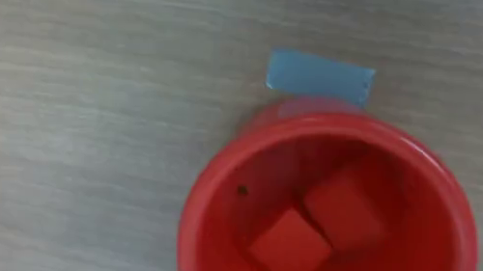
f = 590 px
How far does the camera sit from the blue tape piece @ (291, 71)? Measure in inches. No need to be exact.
10
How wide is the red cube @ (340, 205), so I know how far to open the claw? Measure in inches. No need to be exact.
1
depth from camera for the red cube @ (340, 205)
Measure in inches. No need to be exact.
10
